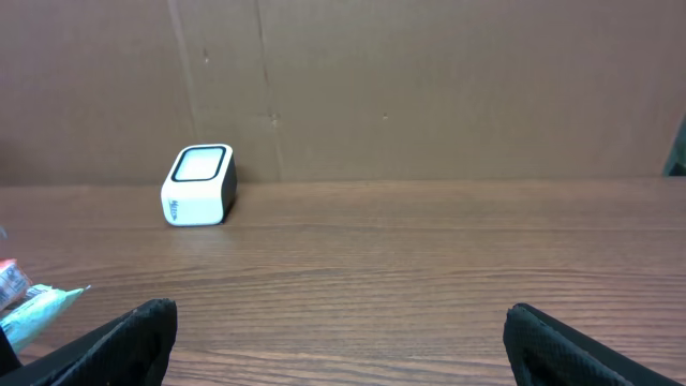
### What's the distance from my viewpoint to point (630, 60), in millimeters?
514 millimeters from the camera.

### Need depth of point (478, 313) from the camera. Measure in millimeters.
The camera is 334 millimeters from point (478, 313).

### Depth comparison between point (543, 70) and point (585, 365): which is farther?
The more distant is point (543, 70).

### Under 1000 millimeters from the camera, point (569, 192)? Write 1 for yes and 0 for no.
1

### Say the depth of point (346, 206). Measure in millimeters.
Around 552 millimeters.

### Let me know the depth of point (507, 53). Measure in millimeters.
Around 527 millimeters.

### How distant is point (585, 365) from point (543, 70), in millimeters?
Approximately 582 millimeters.

